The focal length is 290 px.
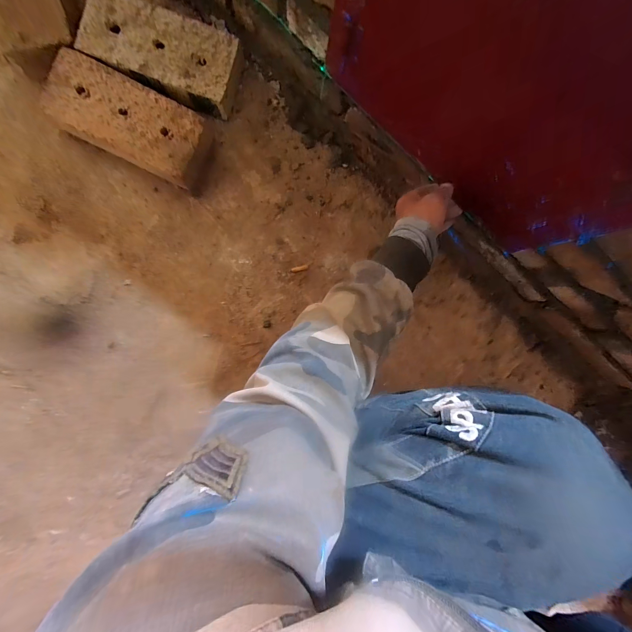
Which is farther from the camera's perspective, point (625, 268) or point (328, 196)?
point (328, 196)

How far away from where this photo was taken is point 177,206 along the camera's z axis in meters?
0.53

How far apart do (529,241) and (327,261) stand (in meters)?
0.31

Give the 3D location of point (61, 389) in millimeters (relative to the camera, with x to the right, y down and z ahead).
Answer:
(-456, 132, 527)

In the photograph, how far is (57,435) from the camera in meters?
0.55

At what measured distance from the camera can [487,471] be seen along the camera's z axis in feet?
0.67

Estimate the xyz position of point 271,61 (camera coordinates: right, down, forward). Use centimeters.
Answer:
(-7.8, -44.6, 51.4)

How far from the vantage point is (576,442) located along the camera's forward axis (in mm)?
202

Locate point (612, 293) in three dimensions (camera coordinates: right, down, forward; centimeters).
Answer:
(40.4, -3.1, 40.1)

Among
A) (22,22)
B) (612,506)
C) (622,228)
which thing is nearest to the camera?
(612,506)

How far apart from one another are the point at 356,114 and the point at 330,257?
0.761ft

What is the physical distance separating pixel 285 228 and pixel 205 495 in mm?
469

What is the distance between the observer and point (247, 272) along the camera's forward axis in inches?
21.15

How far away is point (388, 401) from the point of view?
0.30 metres

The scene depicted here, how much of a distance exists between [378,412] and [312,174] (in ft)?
1.44

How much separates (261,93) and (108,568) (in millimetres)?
649

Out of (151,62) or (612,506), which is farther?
(151,62)

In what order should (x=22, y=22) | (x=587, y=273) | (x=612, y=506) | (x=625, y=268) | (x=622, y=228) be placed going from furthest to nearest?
(x=22, y=22) > (x=587, y=273) > (x=625, y=268) > (x=622, y=228) > (x=612, y=506)

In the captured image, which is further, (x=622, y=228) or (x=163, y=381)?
(x=163, y=381)

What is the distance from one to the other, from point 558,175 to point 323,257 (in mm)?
341

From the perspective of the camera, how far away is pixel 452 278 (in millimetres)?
579

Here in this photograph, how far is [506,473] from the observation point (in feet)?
0.65

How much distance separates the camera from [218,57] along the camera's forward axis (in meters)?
0.46
